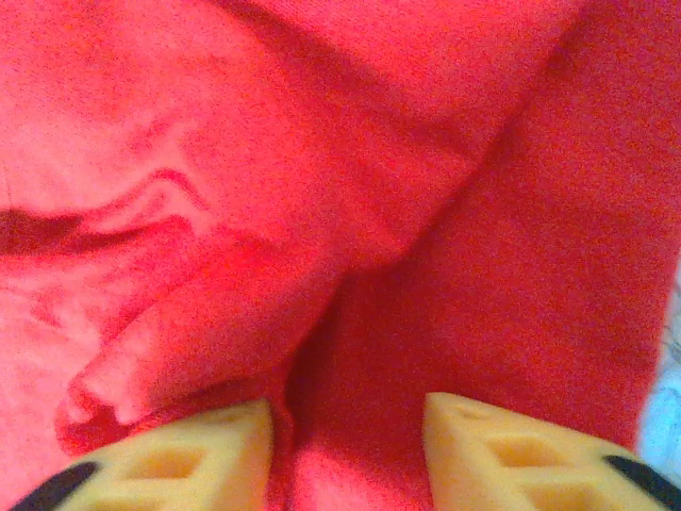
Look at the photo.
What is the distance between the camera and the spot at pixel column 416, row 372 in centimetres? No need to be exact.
9 cm

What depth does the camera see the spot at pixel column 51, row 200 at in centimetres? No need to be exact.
9 cm

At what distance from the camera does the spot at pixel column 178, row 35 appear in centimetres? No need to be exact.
8 cm

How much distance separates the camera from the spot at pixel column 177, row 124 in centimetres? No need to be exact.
8 cm

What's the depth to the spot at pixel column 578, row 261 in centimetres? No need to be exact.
9 cm

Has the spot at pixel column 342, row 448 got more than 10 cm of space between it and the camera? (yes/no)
no

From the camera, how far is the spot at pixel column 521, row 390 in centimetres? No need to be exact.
9 cm

